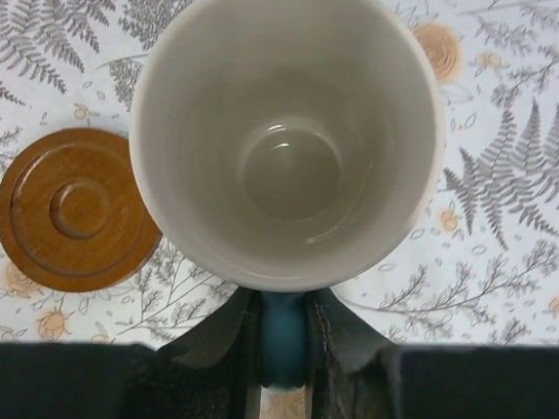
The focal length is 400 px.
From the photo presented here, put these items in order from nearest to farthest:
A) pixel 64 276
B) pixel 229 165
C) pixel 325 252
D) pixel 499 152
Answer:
pixel 325 252
pixel 229 165
pixel 64 276
pixel 499 152

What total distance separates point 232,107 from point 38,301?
21.8 centimetres

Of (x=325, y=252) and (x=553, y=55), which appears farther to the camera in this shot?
(x=553, y=55)

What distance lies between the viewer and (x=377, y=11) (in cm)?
10.3

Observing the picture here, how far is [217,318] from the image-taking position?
93mm

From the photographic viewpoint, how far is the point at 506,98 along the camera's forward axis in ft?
0.952

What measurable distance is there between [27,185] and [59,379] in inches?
11.06

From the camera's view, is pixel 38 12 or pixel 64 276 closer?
pixel 64 276

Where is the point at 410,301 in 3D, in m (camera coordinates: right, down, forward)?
(0.090, 0.063, 0.273)

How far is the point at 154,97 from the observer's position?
10.9 cm

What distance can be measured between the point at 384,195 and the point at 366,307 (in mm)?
174

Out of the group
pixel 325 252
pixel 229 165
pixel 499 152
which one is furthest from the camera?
pixel 499 152

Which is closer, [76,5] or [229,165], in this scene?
[229,165]

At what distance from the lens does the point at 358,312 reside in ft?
0.890

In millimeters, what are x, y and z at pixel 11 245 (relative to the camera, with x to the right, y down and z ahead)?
(-174, 24, 261)

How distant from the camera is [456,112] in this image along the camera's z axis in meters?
0.288

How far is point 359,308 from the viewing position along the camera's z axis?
0.272m

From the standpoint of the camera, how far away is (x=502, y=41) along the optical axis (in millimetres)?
295

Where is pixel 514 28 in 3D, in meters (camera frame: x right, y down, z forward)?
(0.173, -0.134, 0.296)

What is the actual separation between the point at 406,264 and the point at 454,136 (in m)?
0.098

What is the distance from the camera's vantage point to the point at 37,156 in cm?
26.9

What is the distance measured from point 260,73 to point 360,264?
0.070m

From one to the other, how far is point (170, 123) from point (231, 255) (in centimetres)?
4.2
